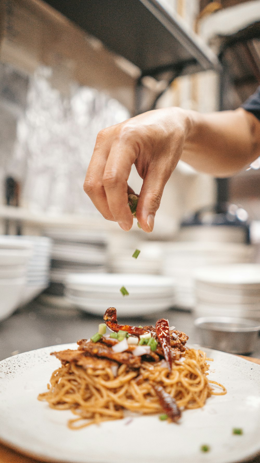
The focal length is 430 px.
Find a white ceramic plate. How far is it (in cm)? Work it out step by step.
Location: (122, 305)
Edges: (67, 298), (171, 306)
Span in pixels = √((171 − 67)² + (306 − 298)²) = 104 px
True span ≈ 20.7 cm
Depth = focal length × true span ÷ span in pixels = 430 × 20.7 ÷ 104 = 85.6 cm
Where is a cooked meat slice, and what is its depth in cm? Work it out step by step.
Location: (82, 359)
Edges: (51, 353), (116, 364)
Span in pixels = √((116 − 51)² + (364 − 353)²) = 66 px
True span ≈ 6.9 cm
Depth = focal length × true span ÷ span in pixels = 430 × 6.9 ÷ 66 = 45.0 cm
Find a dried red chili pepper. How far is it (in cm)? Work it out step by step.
Location: (164, 339)
Edges: (160, 318), (170, 371)
Span in pixels = √((170 − 160)² + (371 − 318)²) = 54 px
True span ≈ 6.0 cm
Depth = focal length × true span ÷ span in pixels = 430 × 6.0 ÷ 54 = 47.8 cm
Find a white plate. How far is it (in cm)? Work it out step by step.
Location: (118, 282)
Edges: (67, 281), (173, 284)
Span in pixels = √((173 − 67)² + (284 − 281)²) = 106 px
True span ≈ 21.2 cm
Depth = focal length × true span ÷ span in pixels = 430 × 21.2 ÷ 106 = 86.0 cm
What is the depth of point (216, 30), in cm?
114.2
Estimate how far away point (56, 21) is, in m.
1.068
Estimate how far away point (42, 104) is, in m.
1.062
